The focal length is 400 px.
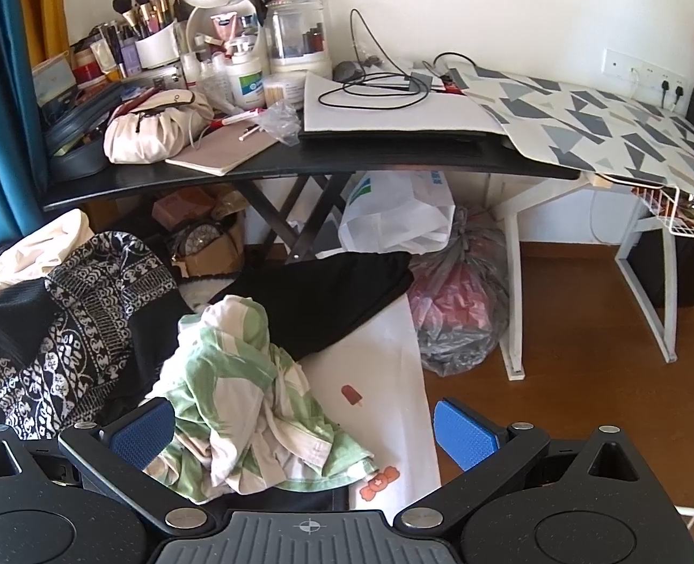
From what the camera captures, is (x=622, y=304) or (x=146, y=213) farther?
(x=622, y=304)

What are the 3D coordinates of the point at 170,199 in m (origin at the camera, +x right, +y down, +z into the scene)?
(-0.520, -0.253, 1.101)

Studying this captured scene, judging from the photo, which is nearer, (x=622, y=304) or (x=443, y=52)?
(x=443, y=52)

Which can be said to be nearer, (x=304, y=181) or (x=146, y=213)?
(x=146, y=213)

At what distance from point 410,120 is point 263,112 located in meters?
0.288

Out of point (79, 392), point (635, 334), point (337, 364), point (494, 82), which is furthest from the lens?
point (635, 334)

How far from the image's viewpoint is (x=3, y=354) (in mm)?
398

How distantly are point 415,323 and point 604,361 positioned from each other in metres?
0.739

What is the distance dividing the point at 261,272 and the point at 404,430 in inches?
15.89

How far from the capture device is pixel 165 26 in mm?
787

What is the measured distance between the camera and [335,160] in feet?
2.264

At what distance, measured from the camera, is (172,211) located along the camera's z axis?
108.0cm

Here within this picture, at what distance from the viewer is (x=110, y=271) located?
0.532 m

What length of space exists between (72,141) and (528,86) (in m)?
1.189

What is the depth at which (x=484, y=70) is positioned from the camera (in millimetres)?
1035

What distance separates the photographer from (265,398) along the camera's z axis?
536 mm

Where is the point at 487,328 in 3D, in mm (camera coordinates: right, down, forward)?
(398, 127, 1082)

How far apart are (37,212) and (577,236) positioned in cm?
183.6

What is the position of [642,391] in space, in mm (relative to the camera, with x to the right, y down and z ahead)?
(1044, 356, 1076)

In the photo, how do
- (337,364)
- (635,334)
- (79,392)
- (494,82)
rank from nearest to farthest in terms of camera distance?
1. (79,392)
2. (337,364)
3. (494,82)
4. (635,334)

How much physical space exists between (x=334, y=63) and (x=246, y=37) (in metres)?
0.278

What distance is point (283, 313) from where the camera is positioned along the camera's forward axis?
0.687 m

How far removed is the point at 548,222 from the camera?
4.733ft
